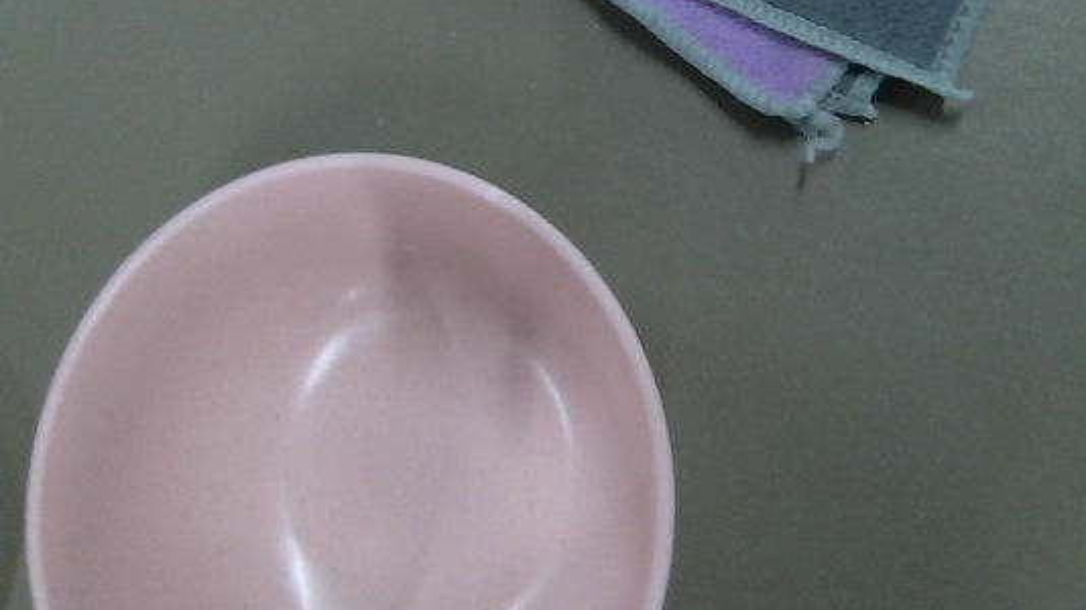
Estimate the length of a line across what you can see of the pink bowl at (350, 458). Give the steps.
Real size ≈ 13.3 cm
Opposite edges: (41, 425), (664, 425)
Apparent size = 664 − 41 = 623 px
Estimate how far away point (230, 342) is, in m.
0.231
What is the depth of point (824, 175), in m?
0.235
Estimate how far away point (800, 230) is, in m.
0.234
